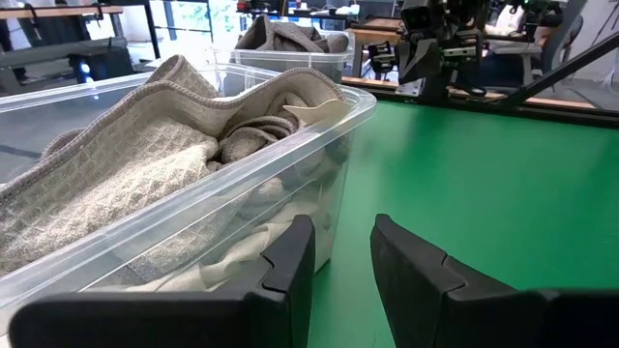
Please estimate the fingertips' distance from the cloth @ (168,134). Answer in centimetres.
13.3 cm.
